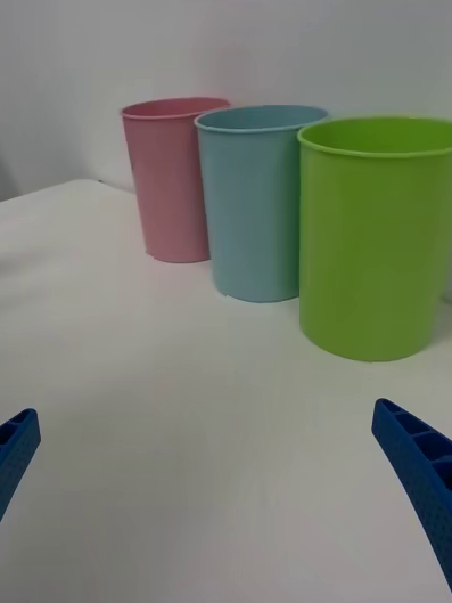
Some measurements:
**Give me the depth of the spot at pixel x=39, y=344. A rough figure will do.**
54 centimeters.

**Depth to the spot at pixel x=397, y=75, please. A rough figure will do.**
50 centimeters.

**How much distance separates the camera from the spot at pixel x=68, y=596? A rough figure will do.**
30 centimeters.

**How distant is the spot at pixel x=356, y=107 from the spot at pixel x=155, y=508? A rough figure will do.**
50 centimeters.

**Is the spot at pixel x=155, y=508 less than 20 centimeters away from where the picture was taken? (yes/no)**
No.

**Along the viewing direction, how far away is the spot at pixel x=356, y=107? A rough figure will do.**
55 centimeters.

